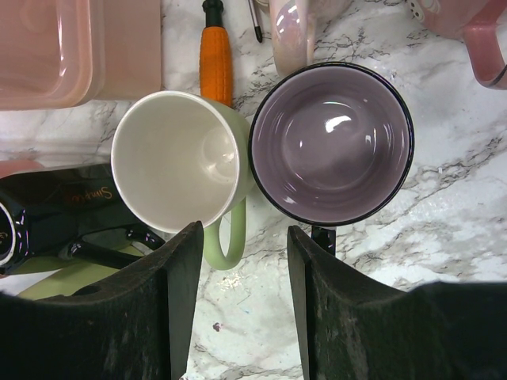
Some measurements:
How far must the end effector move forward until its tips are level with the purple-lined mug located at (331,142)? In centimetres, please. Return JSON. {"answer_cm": 10}
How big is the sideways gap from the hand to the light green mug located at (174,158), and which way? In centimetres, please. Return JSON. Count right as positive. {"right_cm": -5}
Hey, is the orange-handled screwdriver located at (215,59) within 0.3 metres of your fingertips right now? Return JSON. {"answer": true}
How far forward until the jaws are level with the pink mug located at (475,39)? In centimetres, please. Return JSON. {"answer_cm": 10}
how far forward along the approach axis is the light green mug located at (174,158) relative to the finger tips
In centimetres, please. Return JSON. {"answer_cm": 8}
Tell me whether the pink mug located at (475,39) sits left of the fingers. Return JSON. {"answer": false}
